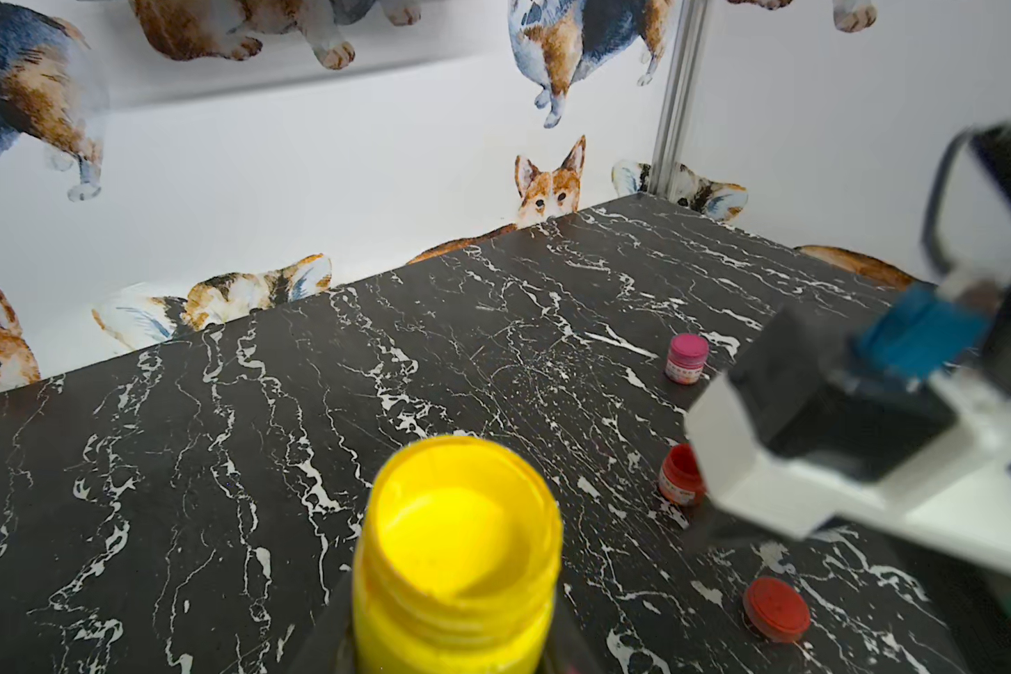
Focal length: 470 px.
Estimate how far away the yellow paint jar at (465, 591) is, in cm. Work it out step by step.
True size ~ 3.0 cm
Opposite edges: (352, 575), (553, 605)
Size in pixels = sqrt((553 - 352)**2 + (605 - 575)**2) = 203 px
Distance from the camera = focal length * true size / size in pixels = 470 * 3.0 / 203 = 6.9 cm
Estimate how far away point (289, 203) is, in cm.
60.7
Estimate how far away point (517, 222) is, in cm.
79.5
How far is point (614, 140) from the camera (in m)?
0.813
